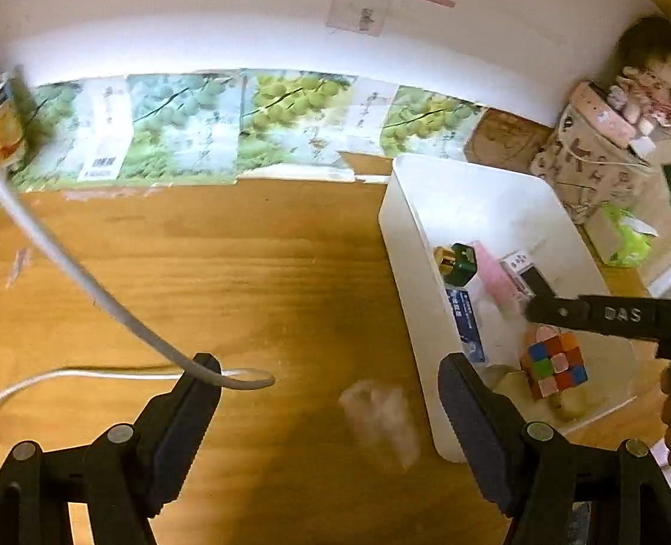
Prompt: I'd like the distance from the camera to the colourful puzzle cube at column 553, row 363.
Response: 299 millimetres

Prompt: At what distance from the camera does the green-and-gold block at column 458, row 265 appear?
Response: 374 millimetres

Prompt: the depth at the white bin at column 405, row 247?
Response: 353 millimetres

Prompt: Verify: the surface at column 413, row 363 has smaller depth from the camera than the surface at column 546, row 257. Write 1 for yes and 0 for no.
Response: 1

Prompt: The surface at column 173, row 418 is how far from the camera?
Response: 79 millimetres

